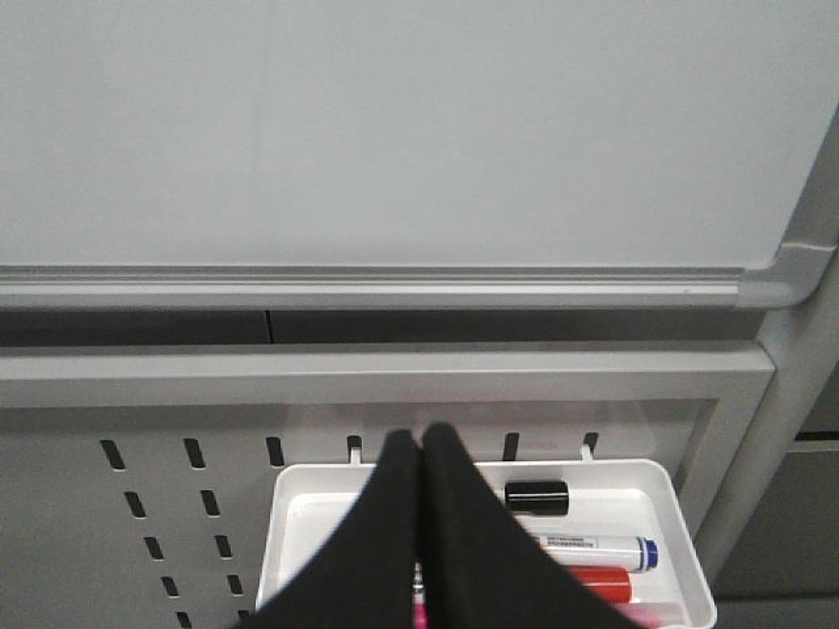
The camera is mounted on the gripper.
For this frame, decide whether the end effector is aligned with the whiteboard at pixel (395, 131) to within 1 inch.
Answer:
no
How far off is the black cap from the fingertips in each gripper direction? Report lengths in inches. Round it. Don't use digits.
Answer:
two inches to the right, five inches down, seven inches forward
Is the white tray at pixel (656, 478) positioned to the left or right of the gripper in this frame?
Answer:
right
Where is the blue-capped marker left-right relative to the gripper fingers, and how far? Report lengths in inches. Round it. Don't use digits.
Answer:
three inches to the right
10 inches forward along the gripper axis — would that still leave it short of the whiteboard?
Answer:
no
